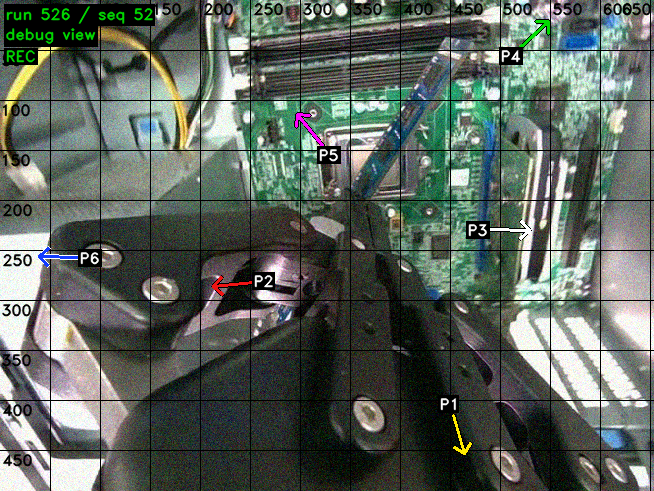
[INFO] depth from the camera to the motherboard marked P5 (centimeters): 26.6
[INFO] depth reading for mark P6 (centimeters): 16.1
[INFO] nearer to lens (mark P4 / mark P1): mark P1
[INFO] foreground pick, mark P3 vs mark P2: mark P2
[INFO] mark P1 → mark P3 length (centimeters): 17.6
